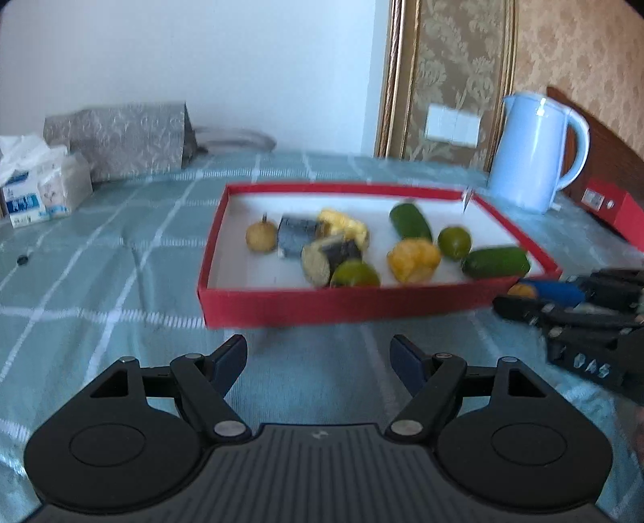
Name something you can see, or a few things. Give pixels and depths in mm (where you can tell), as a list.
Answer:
- red box [612,205]
- small brown round fruit [261,238]: 245 mm
- pale blue kettle [535,153]: 441 mm
- shallow red tray [342,304]: 184 mm
- grey patterned bag [121,141]: 386 mm

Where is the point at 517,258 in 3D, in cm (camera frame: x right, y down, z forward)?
(18.5, -0.8, 23.8)

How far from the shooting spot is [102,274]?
0.703 feet

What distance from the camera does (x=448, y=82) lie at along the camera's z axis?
0.616m

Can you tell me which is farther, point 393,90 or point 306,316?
point 393,90

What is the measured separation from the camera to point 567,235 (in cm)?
40.4

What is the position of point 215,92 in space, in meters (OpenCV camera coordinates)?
(-0.257, -0.438, 0.628)

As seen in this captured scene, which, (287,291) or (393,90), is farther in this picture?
(393,90)

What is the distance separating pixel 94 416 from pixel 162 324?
0.450ft

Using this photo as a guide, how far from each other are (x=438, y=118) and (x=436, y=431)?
2.604 feet

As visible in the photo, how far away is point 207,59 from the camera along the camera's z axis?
574 mm

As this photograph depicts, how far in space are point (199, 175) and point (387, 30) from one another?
0.547m

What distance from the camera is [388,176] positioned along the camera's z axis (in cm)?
50.5

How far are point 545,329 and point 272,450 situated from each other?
16.3 centimetres

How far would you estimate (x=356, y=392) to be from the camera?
6.10 inches

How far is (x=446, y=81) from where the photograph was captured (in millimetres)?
614

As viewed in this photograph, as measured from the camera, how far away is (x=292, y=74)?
2.091 feet

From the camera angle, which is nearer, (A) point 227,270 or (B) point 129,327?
(B) point 129,327
